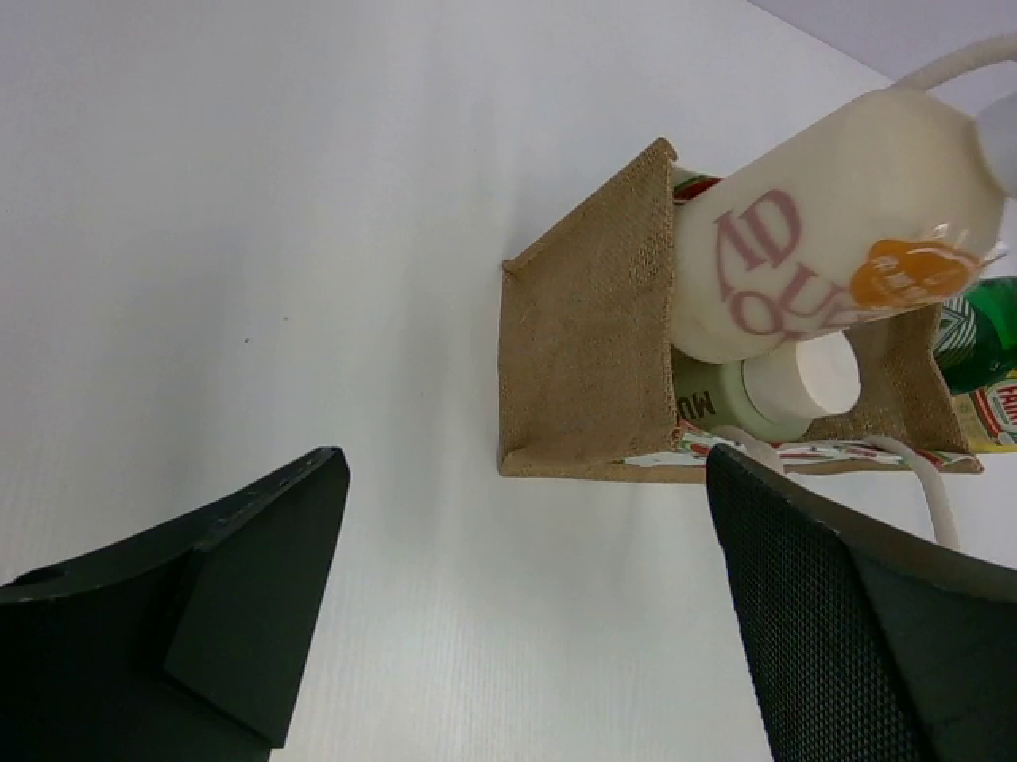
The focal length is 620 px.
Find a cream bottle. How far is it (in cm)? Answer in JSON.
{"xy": [866, 218], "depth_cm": 20.0}
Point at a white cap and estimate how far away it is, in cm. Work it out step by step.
Position in the image: (806, 380)
Opposite edges: (747, 392), (858, 369)
Size in the image = √((858 − 747)² + (392 − 369)²) = 113 px
True size ≈ 5.6 cm
Distance = focal length × true size / size in the image = 620 × 5.6 / 113 = 30.7 cm
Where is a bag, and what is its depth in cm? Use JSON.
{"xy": [588, 411], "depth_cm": 30.8}
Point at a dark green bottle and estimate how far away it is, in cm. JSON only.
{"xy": [976, 345], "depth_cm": 41.6}
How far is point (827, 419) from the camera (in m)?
0.399
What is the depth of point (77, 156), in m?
0.318
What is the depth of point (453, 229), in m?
0.403
